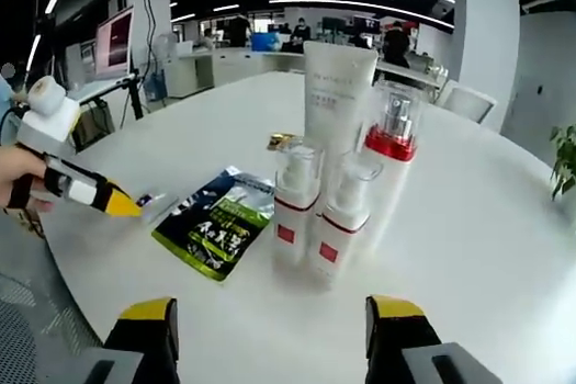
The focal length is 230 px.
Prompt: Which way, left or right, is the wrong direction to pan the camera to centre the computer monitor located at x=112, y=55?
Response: right

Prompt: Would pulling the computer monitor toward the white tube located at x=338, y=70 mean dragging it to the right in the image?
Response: yes

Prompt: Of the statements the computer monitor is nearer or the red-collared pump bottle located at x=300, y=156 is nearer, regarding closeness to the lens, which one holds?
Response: the red-collared pump bottle is nearer

